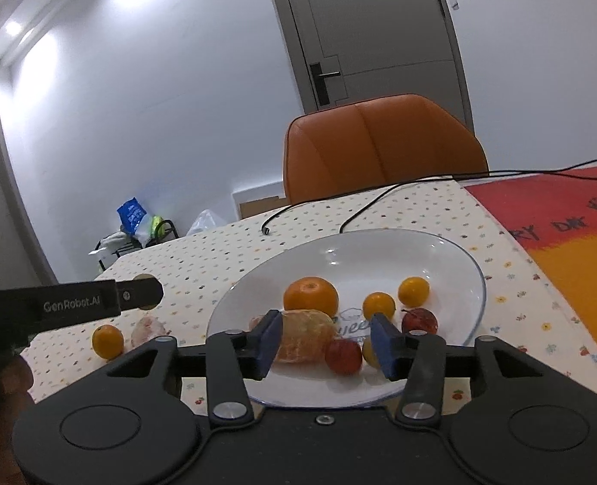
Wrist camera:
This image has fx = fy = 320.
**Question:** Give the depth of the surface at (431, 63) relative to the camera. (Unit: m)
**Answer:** About 1.386 meters.

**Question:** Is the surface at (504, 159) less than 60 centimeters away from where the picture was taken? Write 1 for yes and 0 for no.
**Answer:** 0

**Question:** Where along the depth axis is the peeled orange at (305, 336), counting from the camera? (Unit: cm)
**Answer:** About 20.0 centimeters.

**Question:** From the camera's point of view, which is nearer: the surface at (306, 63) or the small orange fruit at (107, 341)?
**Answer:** The small orange fruit at (107, 341).

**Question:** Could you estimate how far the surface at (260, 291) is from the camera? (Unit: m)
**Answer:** About 0.287 meters.

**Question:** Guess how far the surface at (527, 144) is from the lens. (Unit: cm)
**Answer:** About 97.0 centimeters.

